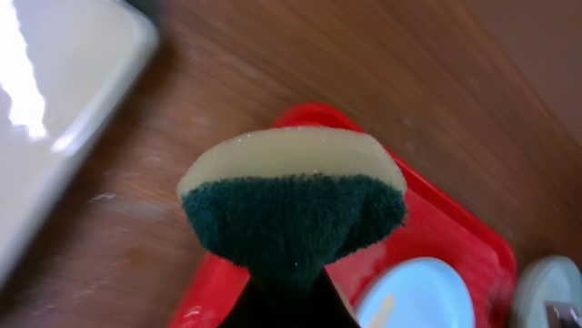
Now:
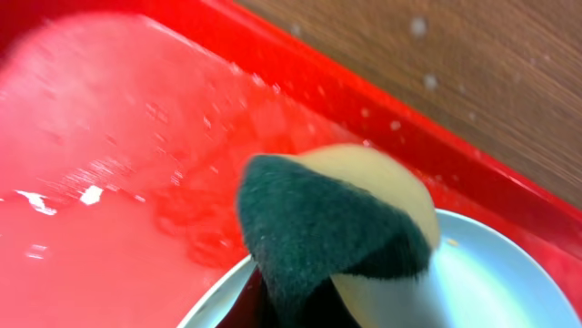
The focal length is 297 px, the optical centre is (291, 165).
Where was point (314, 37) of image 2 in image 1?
[376, 131]
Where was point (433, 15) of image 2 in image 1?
[419, 120]
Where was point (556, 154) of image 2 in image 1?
[458, 181]
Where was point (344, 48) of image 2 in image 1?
[385, 135]
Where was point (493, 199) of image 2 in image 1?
[432, 200]
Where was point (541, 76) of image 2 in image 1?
[457, 146]
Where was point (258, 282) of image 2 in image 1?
on the gripper
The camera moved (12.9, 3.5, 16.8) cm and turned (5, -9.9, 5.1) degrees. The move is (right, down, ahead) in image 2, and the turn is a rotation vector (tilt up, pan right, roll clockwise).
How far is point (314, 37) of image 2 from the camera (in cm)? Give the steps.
Match in image 1: (376, 131)
Lens distortion: small
With the camera's turn undone = (376, 131) rotated by (-5, 9.9, -5.1) degrees = (432, 145)
Disparity in x = 432 − 314 = 118 px
Pixels from centre = 432 − 291 = 141 px
Depth = (focal length × move right − pixels from centre × move ahead) ÷ disparity = (297 × 12.9 − 141 × 16.8) ÷ 118 = (3831.3 − 2368.8) ÷ 118 = 1462.5 ÷ 118 = 12.4 cm
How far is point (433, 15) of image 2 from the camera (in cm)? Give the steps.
Match in image 1: (419, 120)
Lens distortion: small
With the camera's turn undone = (419, 120) rotated by (-5, 9.9, -5.1) degrees = (479, 129)
Disparity in y = 129 − 15 = 114 px
Pixels from centre = 129 − 165 = -36 px
Depth = (focal length × move down − pixels from centre × move ahead) ÷ disparity = (297 × 3.5 − (-36) × 16.8) ÷ 114 = (1039.5 − (-604.8)) ÷ 114 = 1644.3 ÷ 114 = 14.4 cm
